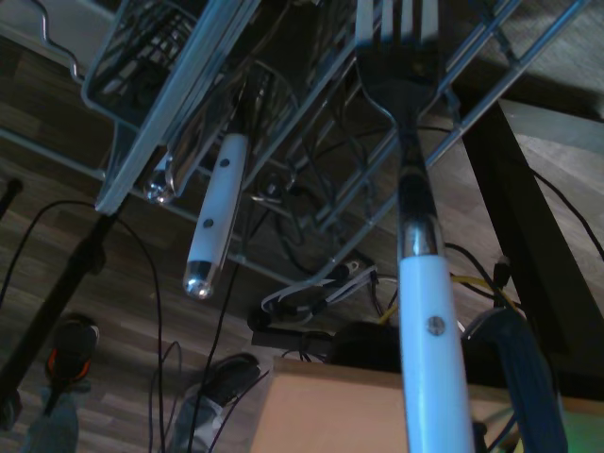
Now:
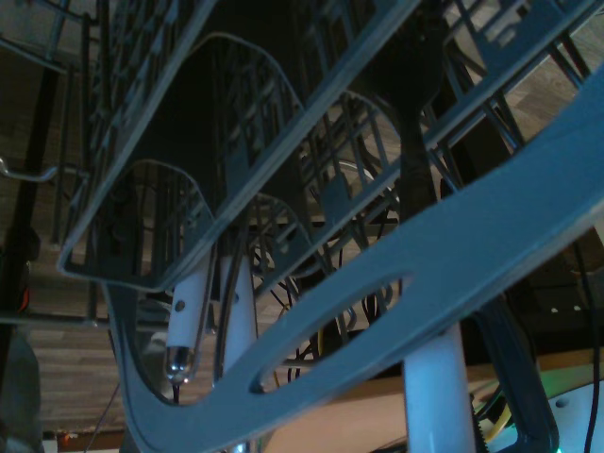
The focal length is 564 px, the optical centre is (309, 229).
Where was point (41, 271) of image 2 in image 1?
[108, 346]
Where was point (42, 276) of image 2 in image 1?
[108, 351]
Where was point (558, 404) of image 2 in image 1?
out of view
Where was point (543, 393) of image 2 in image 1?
[555, 411]
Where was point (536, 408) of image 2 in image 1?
[546, 424]
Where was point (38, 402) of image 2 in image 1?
out of view
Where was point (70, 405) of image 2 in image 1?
out of view
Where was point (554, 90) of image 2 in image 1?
out of view
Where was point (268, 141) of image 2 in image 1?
out of view
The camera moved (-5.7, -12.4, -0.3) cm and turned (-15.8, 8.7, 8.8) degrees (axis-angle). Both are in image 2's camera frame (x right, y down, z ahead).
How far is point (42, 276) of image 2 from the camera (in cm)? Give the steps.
Match in image 1: (108, 351)
Lens distortion: small
Without the rotation = (108, 351) rotated by (15.8, -8.7, -8.8) degrees = (23, 234)
Shift in y = 234 - 276 = -42 px
Pixels from centre = 234 - 229 = 5 px
Depth = (focal length * move down - pixels from centre * move ahead) / shift = (564 * (-12.4) - 5 * (-0.3)) / (-42) = (-6993.6 - (-1.5)) / (-42) = -6992.1 / (-42) = 166.5 cm
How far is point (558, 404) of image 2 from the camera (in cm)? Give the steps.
Match in image 1: out of view, so can't triangulate
Depth ≈ 52.5 cm
